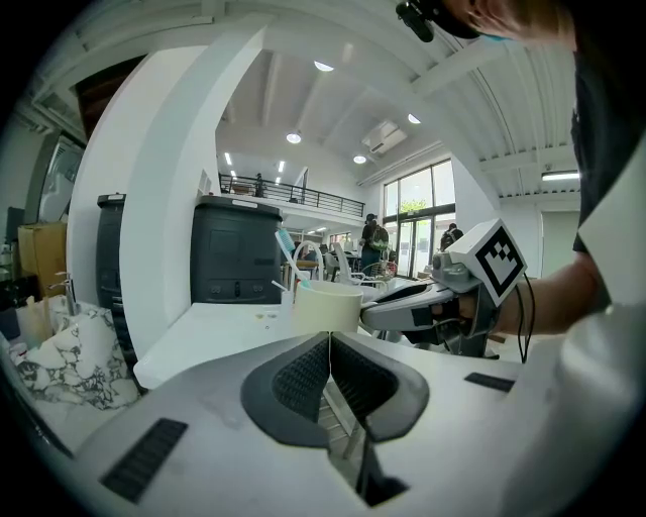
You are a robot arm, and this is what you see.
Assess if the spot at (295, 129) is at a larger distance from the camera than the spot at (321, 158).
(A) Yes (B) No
(B)
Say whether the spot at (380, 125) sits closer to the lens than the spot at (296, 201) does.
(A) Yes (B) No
(A)
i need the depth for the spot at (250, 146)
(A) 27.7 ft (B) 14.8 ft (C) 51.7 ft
(B)
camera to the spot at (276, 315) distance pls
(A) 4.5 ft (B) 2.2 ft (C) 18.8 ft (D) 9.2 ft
(B)
